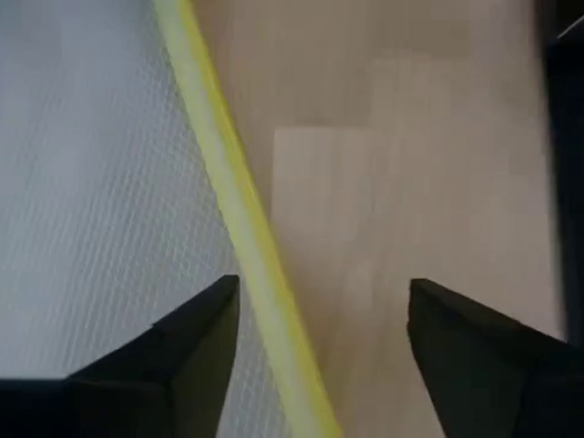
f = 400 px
From the camera's point of view, is point (562, 86) or point (406, 305) farther away?
Point (562, 86)
What's the distance from my viewpoint to point (258, 54)?
176 millimeters
Is the gap between the camera and point (444, 351) smaller than 110 millimeters?
Yes
How far is point (177, 258) from where the picture was taken?
158 millimeters
